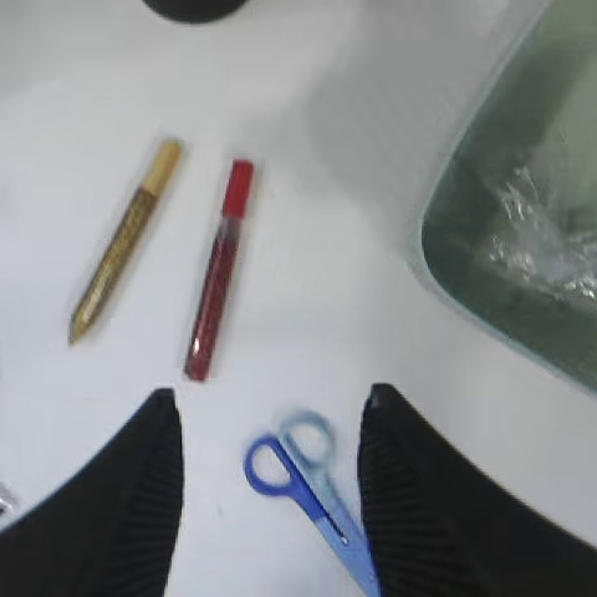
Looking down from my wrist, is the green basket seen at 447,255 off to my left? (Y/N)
N
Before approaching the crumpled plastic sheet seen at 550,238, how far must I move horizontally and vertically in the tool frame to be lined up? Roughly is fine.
143 mm right, then 35 mm down
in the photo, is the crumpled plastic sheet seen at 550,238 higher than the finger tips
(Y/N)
Y
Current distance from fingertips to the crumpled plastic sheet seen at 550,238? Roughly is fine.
232 mm
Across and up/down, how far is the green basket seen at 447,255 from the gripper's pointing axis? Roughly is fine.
104 mm right, then 57 mm down
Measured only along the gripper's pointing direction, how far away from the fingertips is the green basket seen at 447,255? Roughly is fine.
211 mm
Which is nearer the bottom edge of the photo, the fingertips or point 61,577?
point 61,577
